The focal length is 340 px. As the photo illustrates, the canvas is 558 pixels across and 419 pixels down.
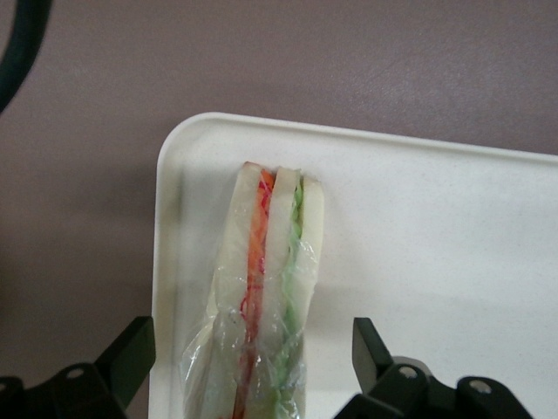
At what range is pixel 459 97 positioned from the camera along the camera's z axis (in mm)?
182

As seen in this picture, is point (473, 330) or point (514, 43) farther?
point (473, 330)

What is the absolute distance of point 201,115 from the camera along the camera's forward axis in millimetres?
188

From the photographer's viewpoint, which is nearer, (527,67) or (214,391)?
(214,391)

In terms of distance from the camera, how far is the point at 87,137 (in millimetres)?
205

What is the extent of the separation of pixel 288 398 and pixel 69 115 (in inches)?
7.90

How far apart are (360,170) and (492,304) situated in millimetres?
114

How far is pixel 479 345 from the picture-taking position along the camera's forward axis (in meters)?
0.209

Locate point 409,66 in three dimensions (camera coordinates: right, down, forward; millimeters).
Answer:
(69, -79, 181)

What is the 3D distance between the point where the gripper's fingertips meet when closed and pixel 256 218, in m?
0.051

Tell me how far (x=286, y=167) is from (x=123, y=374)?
0.128 metres

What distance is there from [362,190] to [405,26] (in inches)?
3.51

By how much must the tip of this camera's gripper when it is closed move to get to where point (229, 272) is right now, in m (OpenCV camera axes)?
(-0.013, -0.024, 0.001)

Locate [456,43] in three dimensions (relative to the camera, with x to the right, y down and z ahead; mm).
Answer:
(92, -90, 177)

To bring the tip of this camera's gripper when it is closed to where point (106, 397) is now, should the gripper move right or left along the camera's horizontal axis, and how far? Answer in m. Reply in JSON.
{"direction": "left", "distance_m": 0.034}

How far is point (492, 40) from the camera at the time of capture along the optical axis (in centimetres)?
17.5

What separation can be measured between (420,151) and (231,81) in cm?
11.3

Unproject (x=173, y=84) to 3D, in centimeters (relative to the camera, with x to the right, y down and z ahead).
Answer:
(-6.2, -7.5, 19.4)

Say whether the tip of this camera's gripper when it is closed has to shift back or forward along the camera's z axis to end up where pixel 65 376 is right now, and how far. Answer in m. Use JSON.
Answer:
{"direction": "back", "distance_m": 0.061}

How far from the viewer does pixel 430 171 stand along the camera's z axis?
19.0 centimetres

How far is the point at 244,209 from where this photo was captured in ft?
0.579

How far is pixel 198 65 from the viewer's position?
0.190 meters

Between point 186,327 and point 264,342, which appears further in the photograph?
point 186,327

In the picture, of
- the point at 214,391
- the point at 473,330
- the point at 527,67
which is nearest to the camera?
the point at 214,391

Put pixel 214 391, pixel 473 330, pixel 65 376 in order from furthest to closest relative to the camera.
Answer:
pixel 473 330 > pixel 214 391 > pixel 65 376

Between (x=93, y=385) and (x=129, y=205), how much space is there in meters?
0.131

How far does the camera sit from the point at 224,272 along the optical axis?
0.542 ft
